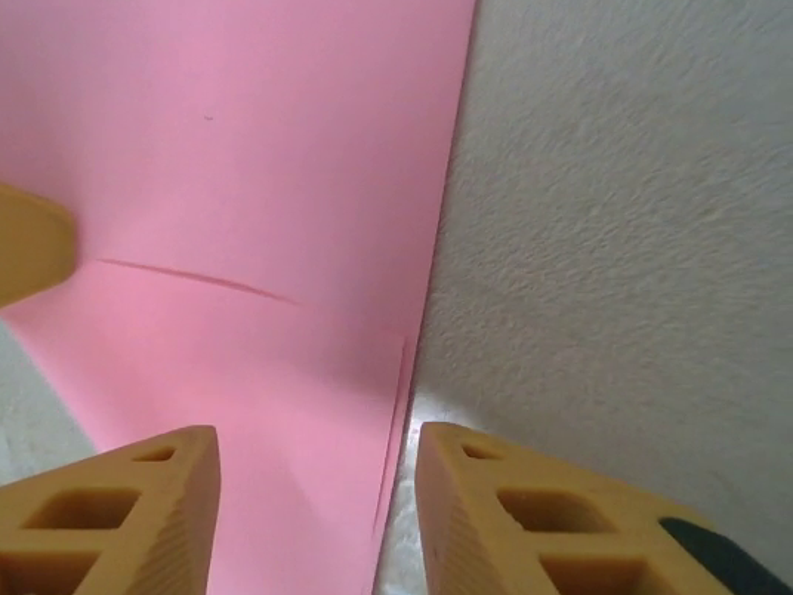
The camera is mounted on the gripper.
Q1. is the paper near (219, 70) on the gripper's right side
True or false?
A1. False.

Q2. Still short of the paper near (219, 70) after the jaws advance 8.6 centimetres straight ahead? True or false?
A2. False.

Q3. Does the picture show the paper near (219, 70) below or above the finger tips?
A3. In the picture, the paper near (219, 70) is above the finger tips.

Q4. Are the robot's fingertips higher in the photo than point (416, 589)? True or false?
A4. True.

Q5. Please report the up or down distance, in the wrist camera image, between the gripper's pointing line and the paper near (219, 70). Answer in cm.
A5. The paper near (219, 70) is 5.0 centimetres up.

